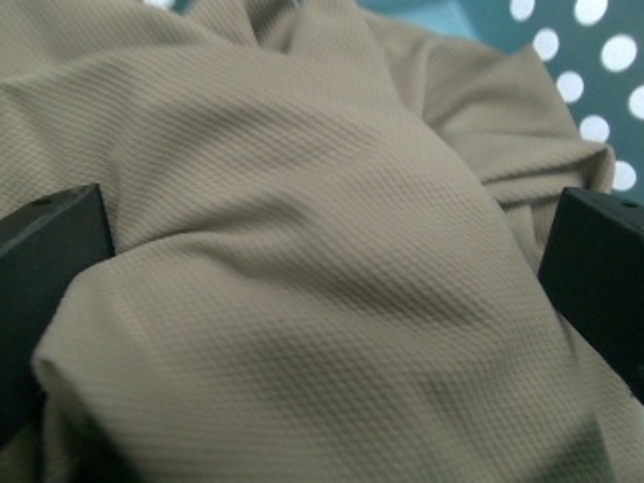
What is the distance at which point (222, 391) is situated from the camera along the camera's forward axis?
6.8 centimetres

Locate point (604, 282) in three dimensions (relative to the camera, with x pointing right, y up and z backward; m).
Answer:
(0.049, -0.007, -0.079)

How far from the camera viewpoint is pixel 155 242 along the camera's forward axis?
8.0cm

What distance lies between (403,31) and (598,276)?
94mm

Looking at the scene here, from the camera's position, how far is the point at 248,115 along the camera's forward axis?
0.275 ft

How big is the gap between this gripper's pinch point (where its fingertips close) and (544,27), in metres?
0.097

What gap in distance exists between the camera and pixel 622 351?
2.97 inches

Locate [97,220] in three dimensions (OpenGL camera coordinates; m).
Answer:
(-0.042, 0.004, -0.080)

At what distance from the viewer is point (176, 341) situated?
70 mm

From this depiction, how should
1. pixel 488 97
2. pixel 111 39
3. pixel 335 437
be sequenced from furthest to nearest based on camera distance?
1. pixel 488 97
2. pixel 111 39
3. pixel 335 437

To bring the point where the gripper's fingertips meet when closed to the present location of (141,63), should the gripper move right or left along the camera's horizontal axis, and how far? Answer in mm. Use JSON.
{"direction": "left", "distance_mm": 34}

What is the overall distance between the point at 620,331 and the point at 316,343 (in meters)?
0.051

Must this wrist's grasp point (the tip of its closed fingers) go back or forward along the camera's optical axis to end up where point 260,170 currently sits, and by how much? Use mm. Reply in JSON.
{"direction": "back", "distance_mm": 25}

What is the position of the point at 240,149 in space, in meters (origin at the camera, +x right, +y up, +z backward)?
(-0.016, 0.018, -0.084)

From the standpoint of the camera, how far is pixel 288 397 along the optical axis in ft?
0.228

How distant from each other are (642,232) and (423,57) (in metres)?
0.082

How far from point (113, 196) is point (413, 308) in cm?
6.2

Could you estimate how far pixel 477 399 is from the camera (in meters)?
0.077

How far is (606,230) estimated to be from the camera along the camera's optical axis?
7.8 centimetres

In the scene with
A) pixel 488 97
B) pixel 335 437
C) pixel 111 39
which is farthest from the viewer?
pixel 488 97

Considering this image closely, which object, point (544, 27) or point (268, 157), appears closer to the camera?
point (268, 157)

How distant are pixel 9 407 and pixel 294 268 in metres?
0.048

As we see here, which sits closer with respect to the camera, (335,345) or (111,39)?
(335,345)

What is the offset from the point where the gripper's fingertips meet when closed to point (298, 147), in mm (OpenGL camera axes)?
(-2, 14, 23)

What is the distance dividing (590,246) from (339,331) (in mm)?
48

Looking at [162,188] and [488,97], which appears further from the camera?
[488,97]

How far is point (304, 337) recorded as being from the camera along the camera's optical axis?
0.070 metres
